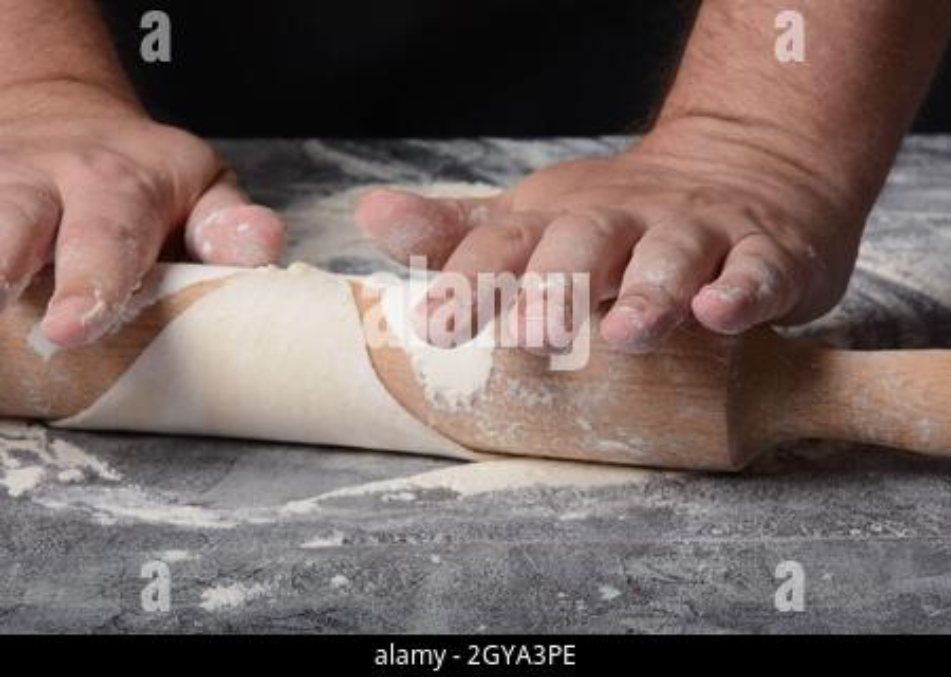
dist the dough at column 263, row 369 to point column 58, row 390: 8.0 cm
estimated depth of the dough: 95.0 cm
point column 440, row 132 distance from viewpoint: 135.3 cm
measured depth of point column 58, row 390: 96.9 cm
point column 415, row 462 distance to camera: 95.9 cm
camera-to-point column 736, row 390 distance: 92.3 cm
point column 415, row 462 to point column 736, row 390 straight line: 12.3 cm
